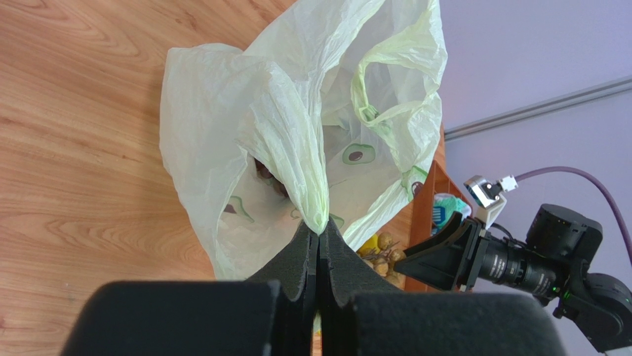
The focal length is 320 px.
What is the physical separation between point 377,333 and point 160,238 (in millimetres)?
372

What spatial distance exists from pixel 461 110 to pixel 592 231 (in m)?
0.675

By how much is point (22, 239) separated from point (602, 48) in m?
1.047

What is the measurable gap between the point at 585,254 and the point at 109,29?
1.983 feet

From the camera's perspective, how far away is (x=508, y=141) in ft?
3.132

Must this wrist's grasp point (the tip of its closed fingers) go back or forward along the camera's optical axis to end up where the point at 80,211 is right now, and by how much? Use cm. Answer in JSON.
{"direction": "forward", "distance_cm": 15.3}

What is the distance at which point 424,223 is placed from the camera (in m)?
0.746

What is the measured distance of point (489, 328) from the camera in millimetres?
30

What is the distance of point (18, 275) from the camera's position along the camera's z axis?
0.264m

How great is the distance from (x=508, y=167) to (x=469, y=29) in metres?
0.436

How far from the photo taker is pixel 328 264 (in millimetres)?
88

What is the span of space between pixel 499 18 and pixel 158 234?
749mm

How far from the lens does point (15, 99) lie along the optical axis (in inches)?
11.15

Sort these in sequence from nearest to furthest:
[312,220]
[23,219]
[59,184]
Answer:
[312,220], [23,219], [59,184]

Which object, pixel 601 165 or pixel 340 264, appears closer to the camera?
pixel 340 264

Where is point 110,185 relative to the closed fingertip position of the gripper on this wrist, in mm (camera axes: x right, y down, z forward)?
(-214, -15, 176)

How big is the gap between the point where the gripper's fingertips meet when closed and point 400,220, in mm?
618

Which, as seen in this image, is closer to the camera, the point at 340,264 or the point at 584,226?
the point at 340,264

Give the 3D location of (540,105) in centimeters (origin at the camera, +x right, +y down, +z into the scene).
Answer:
(62.6, -21.6, 90.1)

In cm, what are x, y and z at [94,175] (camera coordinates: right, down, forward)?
(-22.5, -0.5, 31.6)

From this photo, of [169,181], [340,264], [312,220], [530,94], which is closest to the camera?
[340,264]

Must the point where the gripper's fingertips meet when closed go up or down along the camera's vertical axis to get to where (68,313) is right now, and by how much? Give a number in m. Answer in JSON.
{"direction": "down", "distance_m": 0.099}

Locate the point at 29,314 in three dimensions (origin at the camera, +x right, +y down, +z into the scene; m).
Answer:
(-0.243, 0.111, 0.265)

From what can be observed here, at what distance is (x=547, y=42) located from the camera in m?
0.709

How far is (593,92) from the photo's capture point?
0.825 m

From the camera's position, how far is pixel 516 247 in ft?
1.375

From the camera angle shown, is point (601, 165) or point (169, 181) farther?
point (601, 165)
